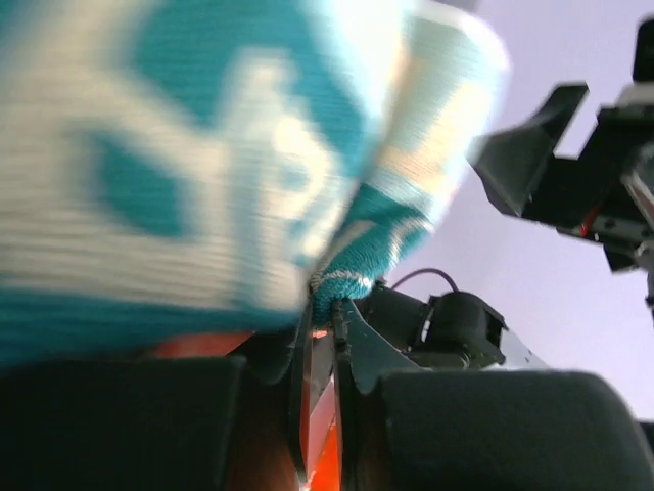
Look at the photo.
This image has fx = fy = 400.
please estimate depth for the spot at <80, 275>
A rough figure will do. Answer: approx. 6 cm
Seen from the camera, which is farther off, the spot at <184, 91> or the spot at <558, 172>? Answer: the spot at <558, 172>
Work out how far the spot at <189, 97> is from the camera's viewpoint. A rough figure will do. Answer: approx. 7 cm
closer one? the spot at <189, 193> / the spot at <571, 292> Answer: the spot at <189, 193>
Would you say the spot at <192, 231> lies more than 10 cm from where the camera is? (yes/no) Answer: no
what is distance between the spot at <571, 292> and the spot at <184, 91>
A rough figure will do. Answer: approx. 81 cm
